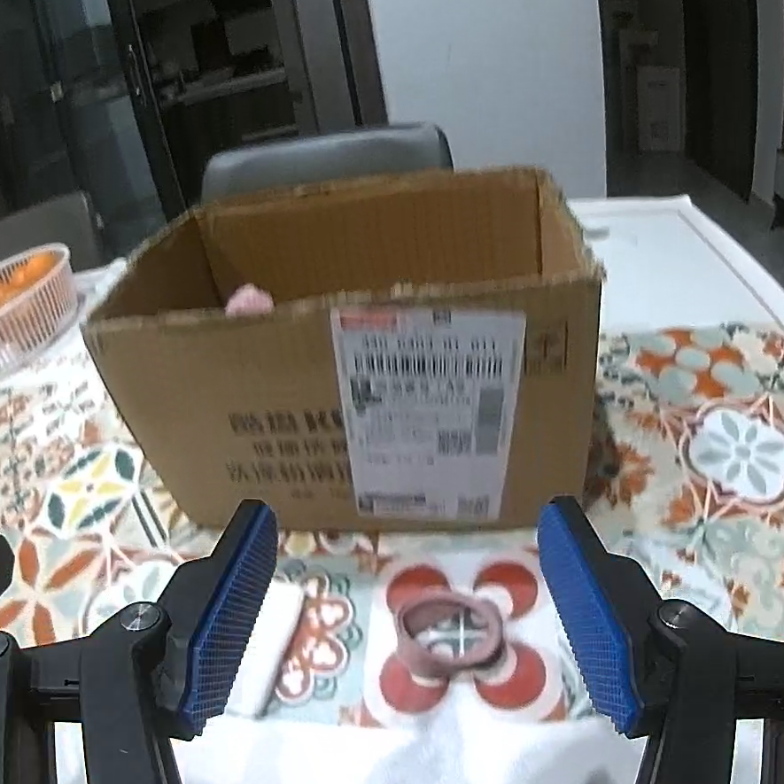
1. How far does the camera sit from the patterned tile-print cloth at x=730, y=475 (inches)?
11.1 inches or so.
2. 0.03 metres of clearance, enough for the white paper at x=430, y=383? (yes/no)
no
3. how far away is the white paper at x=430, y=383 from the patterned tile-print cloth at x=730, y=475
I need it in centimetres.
Estimated: 20.3 centimetres.
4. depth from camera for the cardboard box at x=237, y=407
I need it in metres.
Depth: 0.238 metres.
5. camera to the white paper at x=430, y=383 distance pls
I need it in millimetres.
Maybe 220 millimetres.
